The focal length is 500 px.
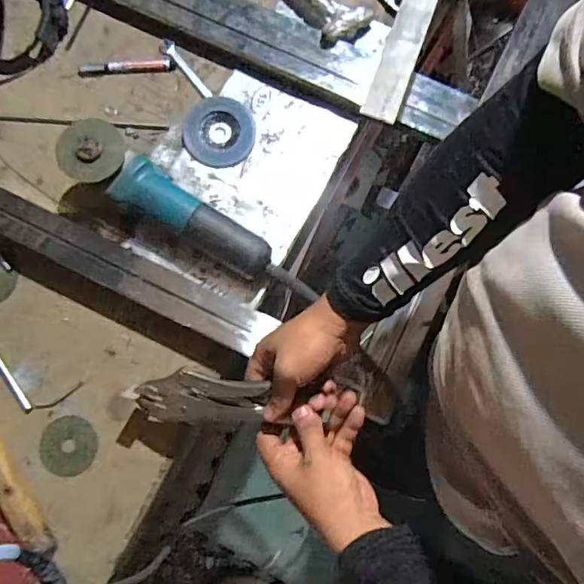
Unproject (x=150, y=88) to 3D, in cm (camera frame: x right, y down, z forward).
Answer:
(-19.5, -28.2, 69.8)

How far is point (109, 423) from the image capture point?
0.619m

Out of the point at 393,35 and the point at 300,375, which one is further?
the point at 393,35

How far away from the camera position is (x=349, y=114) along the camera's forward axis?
0.683m

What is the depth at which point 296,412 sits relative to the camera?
20.04 inches

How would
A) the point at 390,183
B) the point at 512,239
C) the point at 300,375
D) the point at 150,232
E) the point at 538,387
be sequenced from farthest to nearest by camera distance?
the point at 390,183
the point at 150,232
the point at 300,375
the point at 512,239
the point at 538,387

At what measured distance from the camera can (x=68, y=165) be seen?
0.582 m

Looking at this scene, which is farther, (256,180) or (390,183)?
(390,183)

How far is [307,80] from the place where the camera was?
0.674 metres

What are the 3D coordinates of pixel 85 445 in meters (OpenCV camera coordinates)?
(-0.251, 0.186, 0.613)

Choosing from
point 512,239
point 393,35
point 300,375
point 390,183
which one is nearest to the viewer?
point 512,239

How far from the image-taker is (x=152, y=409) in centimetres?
56.2

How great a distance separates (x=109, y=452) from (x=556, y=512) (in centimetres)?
51.9

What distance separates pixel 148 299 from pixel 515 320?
0.428 m

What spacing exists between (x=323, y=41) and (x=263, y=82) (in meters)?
0.096

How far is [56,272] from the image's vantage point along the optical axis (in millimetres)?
617

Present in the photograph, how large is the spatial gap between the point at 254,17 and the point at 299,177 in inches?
8.74

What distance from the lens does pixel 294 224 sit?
66.9cm

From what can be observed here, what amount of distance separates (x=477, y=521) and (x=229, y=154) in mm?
526

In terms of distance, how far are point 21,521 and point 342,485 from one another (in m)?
0.378

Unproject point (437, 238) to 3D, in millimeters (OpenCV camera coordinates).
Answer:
(118, -44, 410)

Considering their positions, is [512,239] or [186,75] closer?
[512,239]

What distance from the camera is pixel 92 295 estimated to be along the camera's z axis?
2.027 ft
